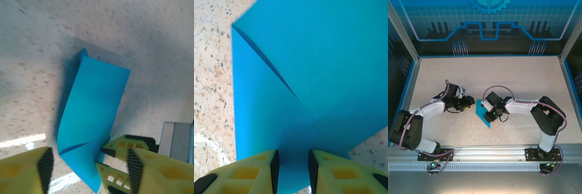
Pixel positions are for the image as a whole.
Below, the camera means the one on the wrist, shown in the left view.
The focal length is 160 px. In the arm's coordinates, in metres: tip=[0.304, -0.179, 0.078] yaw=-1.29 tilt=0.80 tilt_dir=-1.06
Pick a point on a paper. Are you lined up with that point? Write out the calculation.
Paper: pixel (94, 105)
Going straight down, the gripper lands at: (35, 118)
Error right in the image ≈ 0.069 m
Error up in the image ≈ -0.003 m
Image right, in the arm's axes = (cos(yaw), sin(yaw)) = (cos(-1.29), sin(-1.29)) = (0.277, -0.961)
Image up, in the arm's axes = (-sin(yaw), cos(yaw)) = (0.961, 0.277)
Move = error right × image right + error up × image up = 0.069 × (0.277, -0.961) + (-0.003) × (0.961, 0.277) = (0.016, -0.067) m
New position = tip + move = (0.304, -0.179) + (0.016, -0.067) = (0.320, -0.246) m
Distance to move = √(0.016² + (-0.067)²) = 0.069 m
Lined up (within 0.02 m)? 0.069 ≥ 0.02, so no
